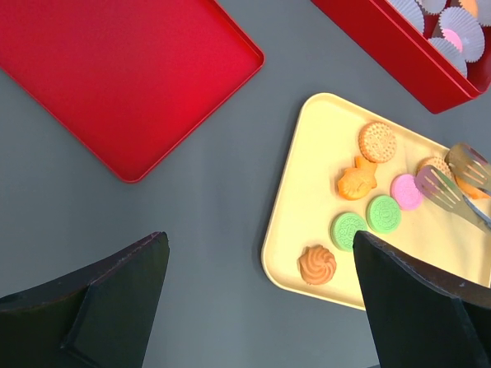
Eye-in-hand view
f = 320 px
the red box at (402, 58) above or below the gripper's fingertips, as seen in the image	above
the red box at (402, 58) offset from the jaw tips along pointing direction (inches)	11
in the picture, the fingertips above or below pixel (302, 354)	above
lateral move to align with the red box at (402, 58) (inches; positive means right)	+7
